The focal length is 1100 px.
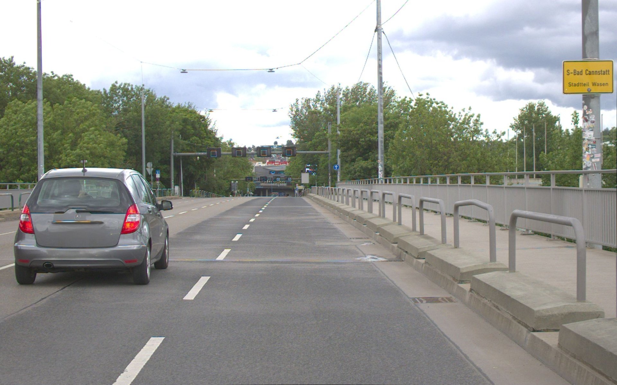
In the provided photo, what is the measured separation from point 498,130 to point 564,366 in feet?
189

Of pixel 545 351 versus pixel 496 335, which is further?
pixel 496 335

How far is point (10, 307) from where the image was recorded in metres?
11.9

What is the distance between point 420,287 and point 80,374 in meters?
7.06

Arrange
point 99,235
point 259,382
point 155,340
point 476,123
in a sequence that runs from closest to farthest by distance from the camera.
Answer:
point 259,382
point 155,340
point 99,235
point 476,123

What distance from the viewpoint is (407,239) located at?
845 inches

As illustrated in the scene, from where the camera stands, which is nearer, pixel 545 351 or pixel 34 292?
pixel 545 351

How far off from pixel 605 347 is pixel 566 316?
172cm

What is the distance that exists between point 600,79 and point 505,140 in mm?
44800

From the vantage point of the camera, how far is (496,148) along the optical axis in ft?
210

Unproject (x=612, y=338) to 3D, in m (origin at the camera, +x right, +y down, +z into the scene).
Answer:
(2.16, 1.05, 7.76)

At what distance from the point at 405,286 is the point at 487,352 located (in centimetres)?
515

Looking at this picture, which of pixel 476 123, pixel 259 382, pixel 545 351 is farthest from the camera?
pixel 476 123

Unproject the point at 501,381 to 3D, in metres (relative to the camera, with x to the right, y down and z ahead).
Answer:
(1.42, 1.39, 7.99)

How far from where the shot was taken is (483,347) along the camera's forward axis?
957 centimetres

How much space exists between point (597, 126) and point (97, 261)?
55073mm

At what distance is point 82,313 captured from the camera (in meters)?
11.6

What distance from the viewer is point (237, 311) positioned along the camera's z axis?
38.7 feet

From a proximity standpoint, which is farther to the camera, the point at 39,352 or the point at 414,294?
the point at 414,294

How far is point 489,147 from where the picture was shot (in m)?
62.9

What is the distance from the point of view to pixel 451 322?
436 inches

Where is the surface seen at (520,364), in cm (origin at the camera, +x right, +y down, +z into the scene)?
(169, 138, 870)

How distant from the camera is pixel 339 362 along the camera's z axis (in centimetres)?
877
